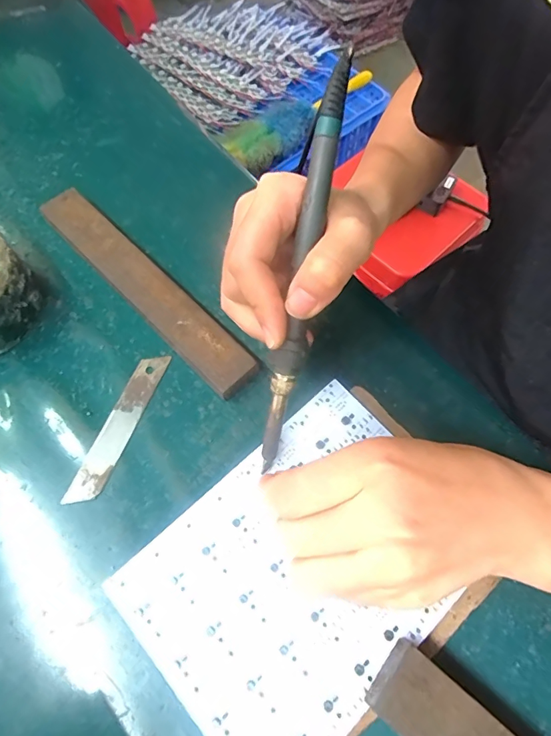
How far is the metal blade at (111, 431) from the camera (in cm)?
27.1
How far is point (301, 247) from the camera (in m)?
0.214
